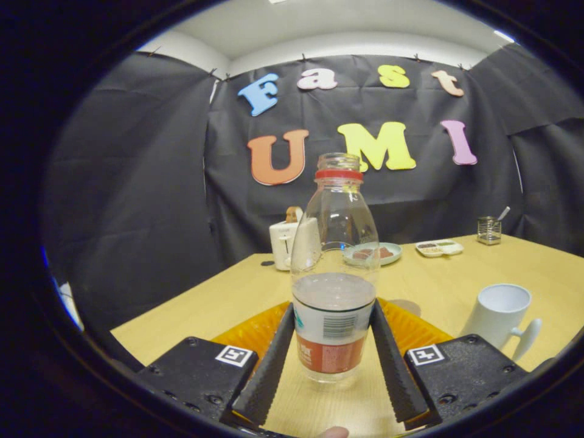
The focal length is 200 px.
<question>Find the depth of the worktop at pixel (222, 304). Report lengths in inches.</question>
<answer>Estimated at 15.4 inches.</answer>
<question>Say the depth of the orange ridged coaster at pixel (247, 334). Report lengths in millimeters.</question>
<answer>About 95 millimeters.</answer>
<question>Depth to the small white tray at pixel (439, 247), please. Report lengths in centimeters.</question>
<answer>Looks like 51.7 centimeters.</answer>
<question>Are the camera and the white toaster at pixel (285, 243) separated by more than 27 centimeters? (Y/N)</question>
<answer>Y</answer>
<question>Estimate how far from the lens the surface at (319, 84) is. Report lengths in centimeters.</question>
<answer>Depth: 89.7 centimeters.</answer>
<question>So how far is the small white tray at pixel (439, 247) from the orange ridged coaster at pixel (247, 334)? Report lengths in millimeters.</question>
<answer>They're about 660 millimeters apart.</answer>
